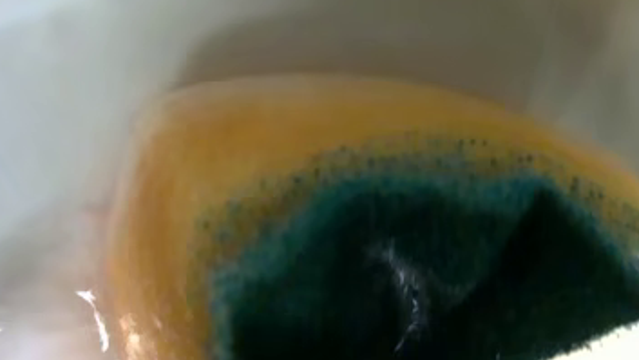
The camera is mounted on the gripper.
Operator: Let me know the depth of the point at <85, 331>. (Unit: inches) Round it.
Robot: 4
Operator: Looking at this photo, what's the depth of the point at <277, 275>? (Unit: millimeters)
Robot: 95
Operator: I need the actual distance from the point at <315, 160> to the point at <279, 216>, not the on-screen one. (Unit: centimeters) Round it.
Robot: 1
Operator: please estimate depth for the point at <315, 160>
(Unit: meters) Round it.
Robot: 0.09
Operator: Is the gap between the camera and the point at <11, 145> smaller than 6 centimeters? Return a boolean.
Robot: false
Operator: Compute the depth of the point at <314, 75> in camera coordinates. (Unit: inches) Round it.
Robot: 4
